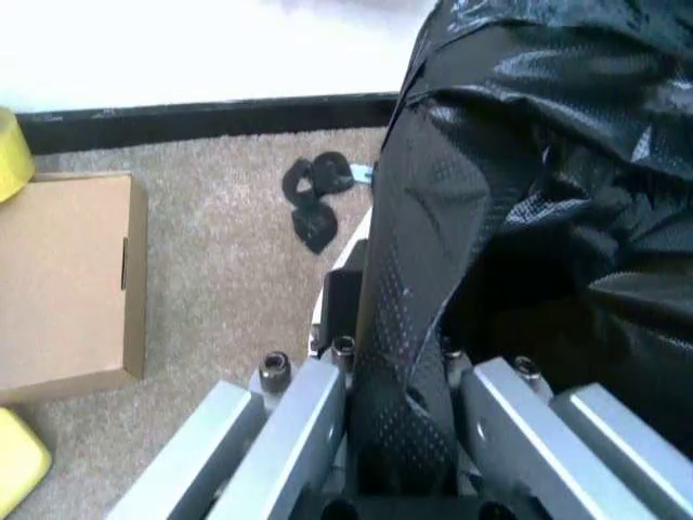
When you look at this photo, can you tell me which of the two, the spot at (249, 106) or the spot at (173, 349), is positioned farther away from the camera that took it? Tell me briefly.
Looks like the spot at (249, 106).
How far into the scene is the garbage bag at pixel (406, 326), counting from the camera? Roughly is fine. Answer in a sentence. If it isn't there, say "absent".
The camera is 0.07 meters from the garbage bag at pixel (406, 326).
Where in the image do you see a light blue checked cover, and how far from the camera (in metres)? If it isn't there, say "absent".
absent
Estimate the camera's range to the spot at (357, 114). Roughly is fine. Tell me briefly.
Approximately 0.57 meters.
